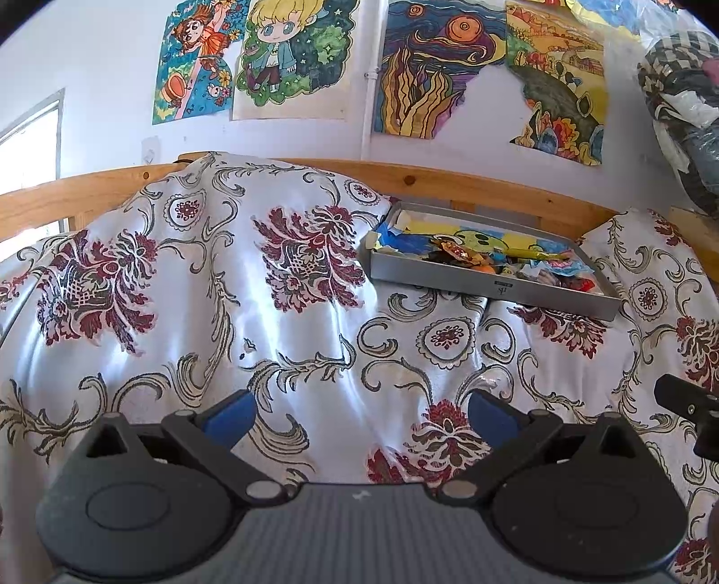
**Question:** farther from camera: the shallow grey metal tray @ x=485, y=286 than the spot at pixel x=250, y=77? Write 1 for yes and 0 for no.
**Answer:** 0

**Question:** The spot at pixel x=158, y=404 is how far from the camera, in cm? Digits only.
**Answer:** 21

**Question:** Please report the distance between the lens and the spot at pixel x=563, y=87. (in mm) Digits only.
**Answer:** 513

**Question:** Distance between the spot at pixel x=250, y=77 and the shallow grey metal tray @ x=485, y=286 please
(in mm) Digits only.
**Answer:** 664

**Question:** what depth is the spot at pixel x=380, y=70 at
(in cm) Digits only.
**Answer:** 56

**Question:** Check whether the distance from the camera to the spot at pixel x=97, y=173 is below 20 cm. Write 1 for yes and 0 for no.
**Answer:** 0

